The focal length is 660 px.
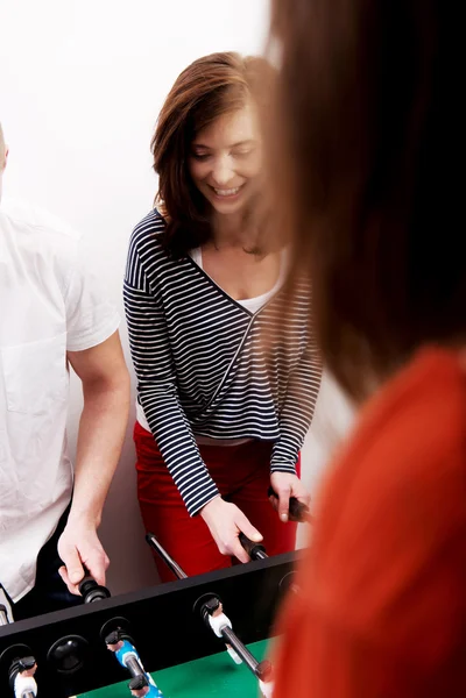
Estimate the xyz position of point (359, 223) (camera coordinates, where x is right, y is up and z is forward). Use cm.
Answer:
(7, 7, 39)

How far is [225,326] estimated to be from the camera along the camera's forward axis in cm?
161

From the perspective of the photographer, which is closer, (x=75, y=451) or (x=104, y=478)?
(x=104, y=478)

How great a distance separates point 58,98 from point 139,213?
0.37 m

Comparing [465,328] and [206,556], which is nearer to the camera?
[465,328]

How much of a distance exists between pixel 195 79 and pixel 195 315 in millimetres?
529

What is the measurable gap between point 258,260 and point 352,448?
1333 millimetres

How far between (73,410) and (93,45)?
99 centimetres

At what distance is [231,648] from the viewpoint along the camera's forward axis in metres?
1.06

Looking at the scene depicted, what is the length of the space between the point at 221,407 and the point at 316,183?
1.30 meters

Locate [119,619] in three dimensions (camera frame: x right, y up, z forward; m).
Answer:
(-0.17, -0.41, 1.00)

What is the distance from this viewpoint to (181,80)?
1.41m

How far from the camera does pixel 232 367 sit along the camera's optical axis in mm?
1636

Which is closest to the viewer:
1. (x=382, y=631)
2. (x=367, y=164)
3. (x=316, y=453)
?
(x=382, y=631)

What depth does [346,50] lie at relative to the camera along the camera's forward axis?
1.16ft

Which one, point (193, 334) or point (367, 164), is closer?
point (367, 164)

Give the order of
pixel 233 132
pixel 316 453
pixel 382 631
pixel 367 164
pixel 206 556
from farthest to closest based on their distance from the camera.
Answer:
pixel 316 453 → pixel 206 556 → pixel 233 132 → pixel 367 164 → pixel 382 631

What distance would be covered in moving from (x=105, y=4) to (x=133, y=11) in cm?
8

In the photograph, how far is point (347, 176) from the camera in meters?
0.38

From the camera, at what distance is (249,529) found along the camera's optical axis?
1.46 metres

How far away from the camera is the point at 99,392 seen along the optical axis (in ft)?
5.20

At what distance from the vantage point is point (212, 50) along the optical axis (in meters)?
1.88

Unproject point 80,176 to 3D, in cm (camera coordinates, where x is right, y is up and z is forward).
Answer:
(-41, 47, 179)
